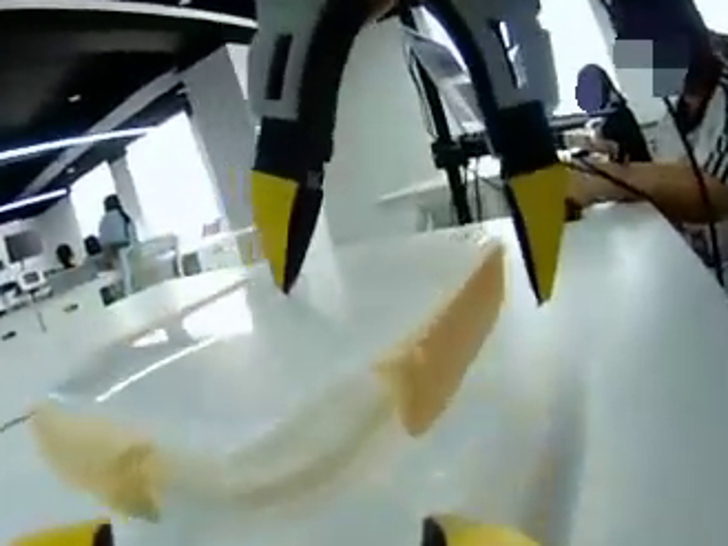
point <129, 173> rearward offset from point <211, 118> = 92.9 centimetres
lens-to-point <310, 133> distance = 17.2 centimetres
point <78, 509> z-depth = 18.5 centimetres
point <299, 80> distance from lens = 16.4 centimetres
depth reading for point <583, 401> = 19.5 centimetres
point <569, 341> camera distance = 26.0 centimetres
